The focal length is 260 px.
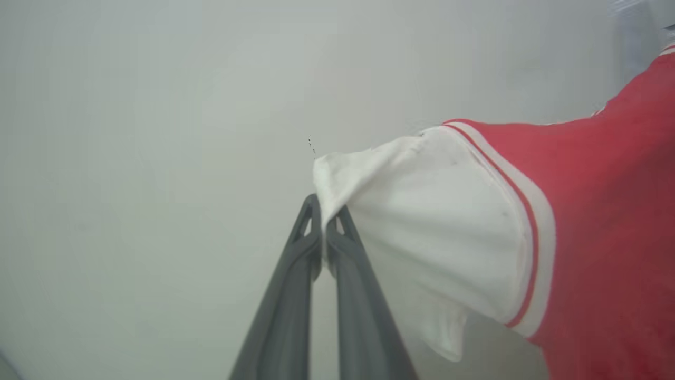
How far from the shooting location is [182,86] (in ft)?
1.277

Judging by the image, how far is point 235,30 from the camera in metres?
0.399

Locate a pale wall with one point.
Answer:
(158, 132)
